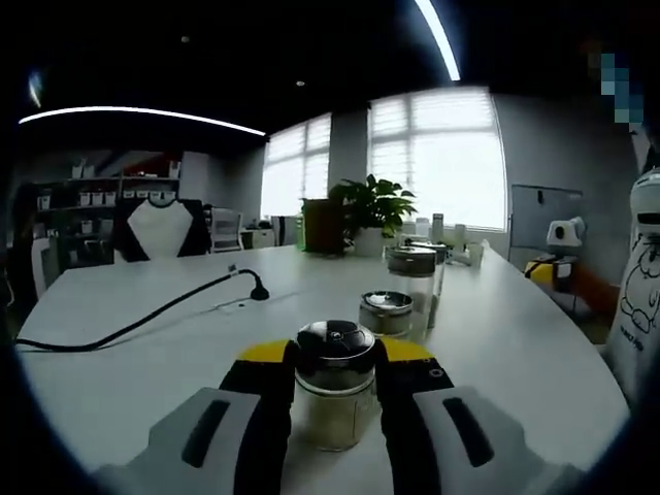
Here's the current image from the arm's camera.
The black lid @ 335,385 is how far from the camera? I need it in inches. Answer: Roughly 4in from the viewpoint.
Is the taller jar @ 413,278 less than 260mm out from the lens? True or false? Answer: True.
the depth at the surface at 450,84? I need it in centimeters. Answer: 192cm or so.
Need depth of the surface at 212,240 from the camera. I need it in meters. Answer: It's 2.45m away.
